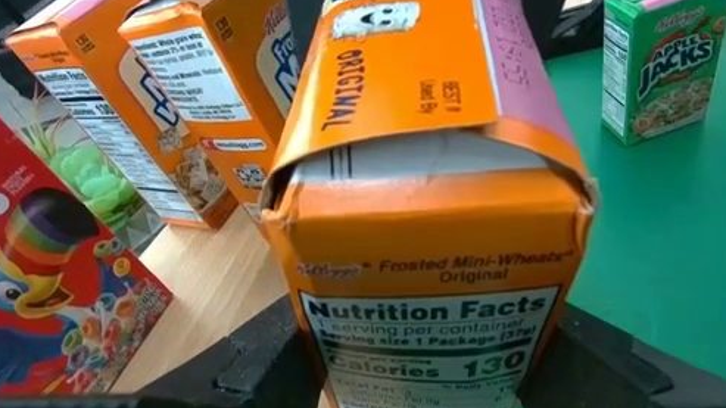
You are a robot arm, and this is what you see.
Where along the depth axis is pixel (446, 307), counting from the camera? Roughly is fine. 7 cm
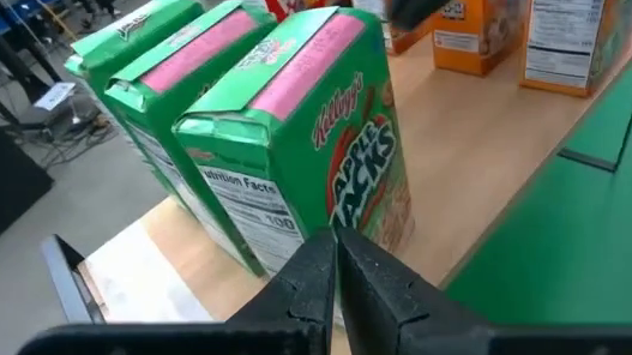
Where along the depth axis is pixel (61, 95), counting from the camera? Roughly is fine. 269 cm
